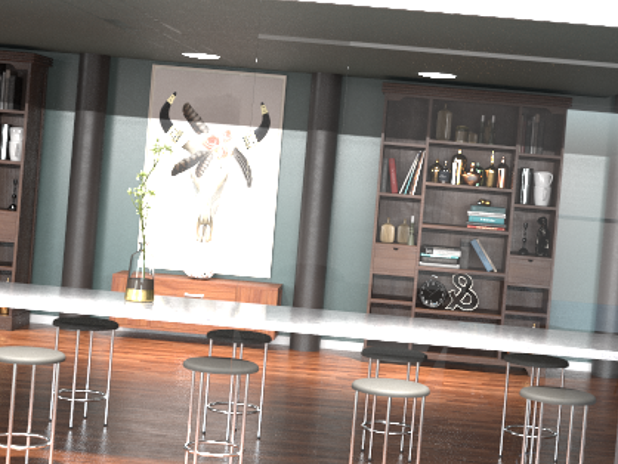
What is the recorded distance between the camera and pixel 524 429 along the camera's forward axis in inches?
154

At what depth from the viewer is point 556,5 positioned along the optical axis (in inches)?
150

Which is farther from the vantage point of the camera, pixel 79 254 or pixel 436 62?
pixel 79 254

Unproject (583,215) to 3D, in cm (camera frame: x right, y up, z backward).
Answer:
(81, 5, -385)

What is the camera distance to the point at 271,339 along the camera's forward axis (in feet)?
13.0

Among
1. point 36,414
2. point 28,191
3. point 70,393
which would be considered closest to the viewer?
point 36,414

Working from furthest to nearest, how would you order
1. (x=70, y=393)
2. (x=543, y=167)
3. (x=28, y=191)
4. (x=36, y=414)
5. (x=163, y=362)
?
1. (x=28, y=191)
2. (x=163, y=362)
3. (x=70, y=393)
4. (x=36, y=414)
5. (x=543, y=167)

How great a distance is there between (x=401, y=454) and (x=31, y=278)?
6.42 m

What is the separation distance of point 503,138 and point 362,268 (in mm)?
570

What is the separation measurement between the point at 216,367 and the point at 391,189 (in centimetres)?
187

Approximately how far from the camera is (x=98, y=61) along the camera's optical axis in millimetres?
9628

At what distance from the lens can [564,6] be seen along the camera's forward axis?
3.81 m

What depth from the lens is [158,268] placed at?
32.4 ft

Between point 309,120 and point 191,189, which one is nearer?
point 309,120

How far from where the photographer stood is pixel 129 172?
9884mm

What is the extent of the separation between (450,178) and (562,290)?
0.47 m

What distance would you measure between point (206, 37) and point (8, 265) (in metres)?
3.10

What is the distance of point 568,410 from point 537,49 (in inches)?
42.4

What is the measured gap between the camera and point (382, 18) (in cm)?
387

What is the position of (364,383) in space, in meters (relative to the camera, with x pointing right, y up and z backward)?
(0.17, -0.45, -3.93)

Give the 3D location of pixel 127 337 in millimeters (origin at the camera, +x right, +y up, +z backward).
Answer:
(-1305, -762, -9609)

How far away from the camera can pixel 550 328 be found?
388 cm

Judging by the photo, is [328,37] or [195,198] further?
[195,198]
